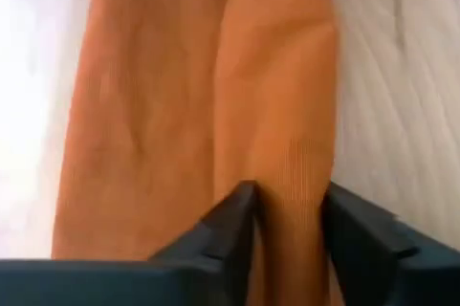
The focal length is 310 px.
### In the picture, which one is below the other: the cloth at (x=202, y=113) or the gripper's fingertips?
The gripper's fingertips

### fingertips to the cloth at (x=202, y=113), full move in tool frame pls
Left: 3.3 centimetres, up: 2.4 centimetres, forward: 3.1 centimetres

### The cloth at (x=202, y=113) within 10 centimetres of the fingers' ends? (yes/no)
Yes

